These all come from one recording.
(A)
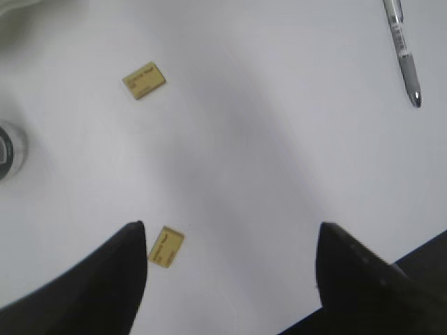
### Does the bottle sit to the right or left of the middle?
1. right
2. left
2.

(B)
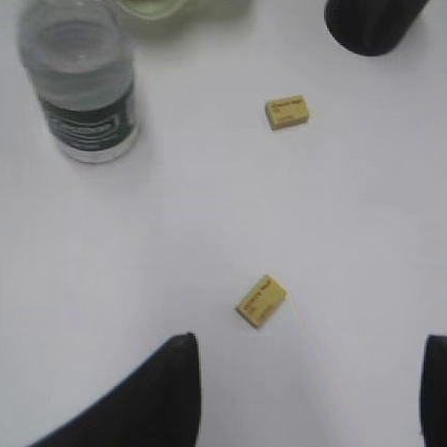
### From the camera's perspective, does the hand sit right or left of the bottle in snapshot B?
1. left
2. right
2.

